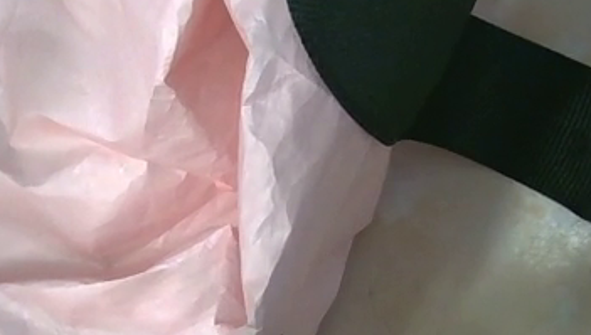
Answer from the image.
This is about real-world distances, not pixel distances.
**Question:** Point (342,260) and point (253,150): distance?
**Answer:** 44 mm

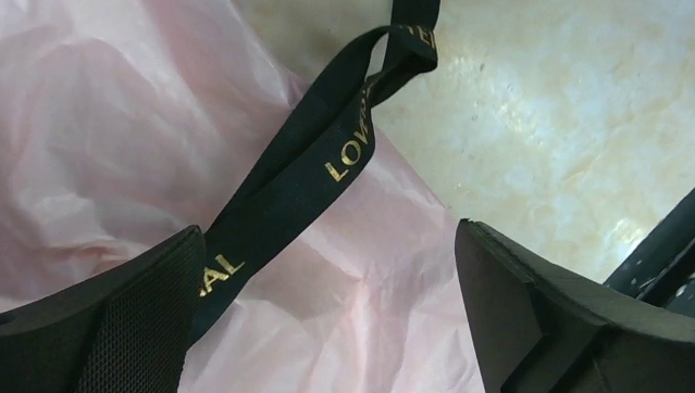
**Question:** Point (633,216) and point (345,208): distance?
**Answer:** 194 mm

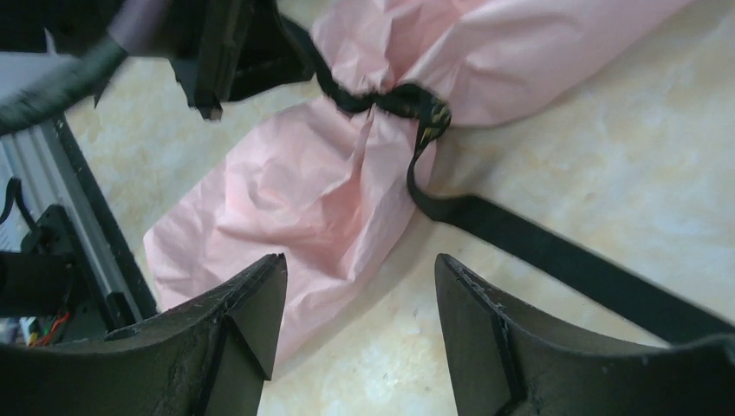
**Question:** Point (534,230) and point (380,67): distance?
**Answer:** 133 mm

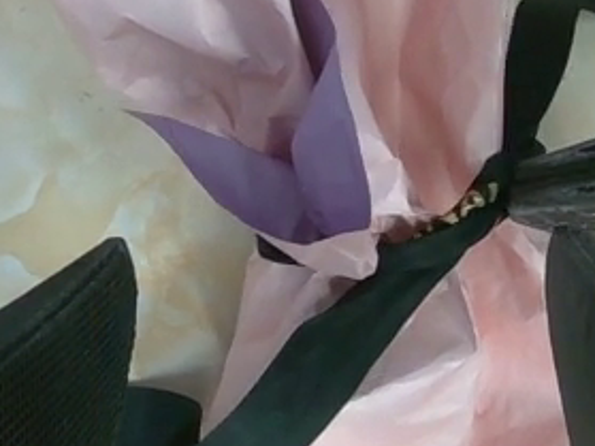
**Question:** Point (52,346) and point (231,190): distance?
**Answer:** 124 mm

